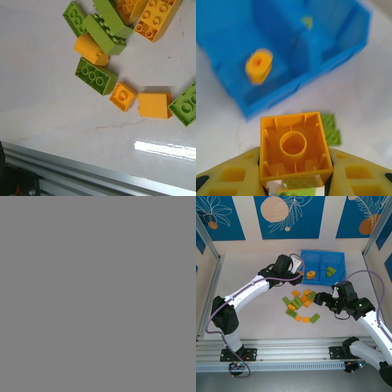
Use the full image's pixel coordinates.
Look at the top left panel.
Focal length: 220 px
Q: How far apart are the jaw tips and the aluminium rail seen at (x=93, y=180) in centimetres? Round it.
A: 32 cm
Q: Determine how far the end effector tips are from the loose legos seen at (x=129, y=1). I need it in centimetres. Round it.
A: 23 cm
